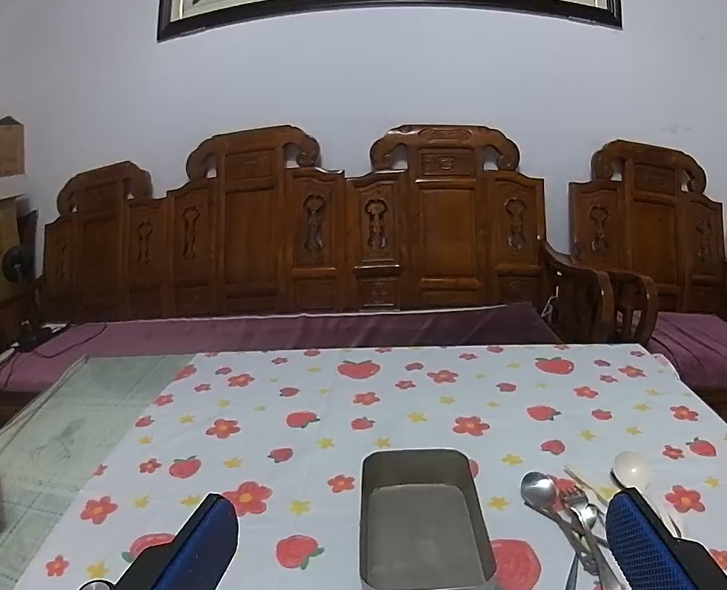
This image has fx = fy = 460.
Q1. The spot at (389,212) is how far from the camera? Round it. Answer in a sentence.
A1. Looking through the camera, the spot at (389,212) is about 1.6 meters away.

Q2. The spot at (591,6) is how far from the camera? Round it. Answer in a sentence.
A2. Looking through the camera, the spot at (591,6) is about 1.3 meters away.

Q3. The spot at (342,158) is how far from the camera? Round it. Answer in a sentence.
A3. Looking through the camera, the spot at (342,158) is about 1.6 meters away.

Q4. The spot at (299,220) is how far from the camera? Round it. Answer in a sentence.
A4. Looking through the camera, the spot at (299,220) is about 1.6 meters away.

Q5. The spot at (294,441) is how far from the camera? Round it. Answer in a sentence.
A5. Looking through the camera, the spot at (294,441) is about 0.6 meters away.

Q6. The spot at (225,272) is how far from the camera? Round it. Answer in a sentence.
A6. Looking through the camera, the spot at (225,272) is about 1.6 meters away.

